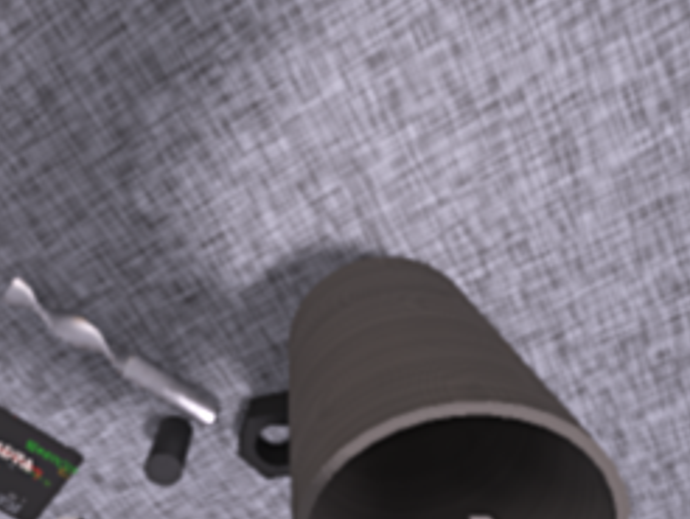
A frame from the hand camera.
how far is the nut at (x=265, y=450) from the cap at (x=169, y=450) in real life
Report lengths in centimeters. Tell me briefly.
4 cm
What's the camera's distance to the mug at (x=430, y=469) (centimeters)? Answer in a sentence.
It's about 21 cm away.
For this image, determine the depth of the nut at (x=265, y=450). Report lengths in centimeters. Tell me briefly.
Close to 23 cm.
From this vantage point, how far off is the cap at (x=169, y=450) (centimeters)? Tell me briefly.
Estimated at 21 cm.
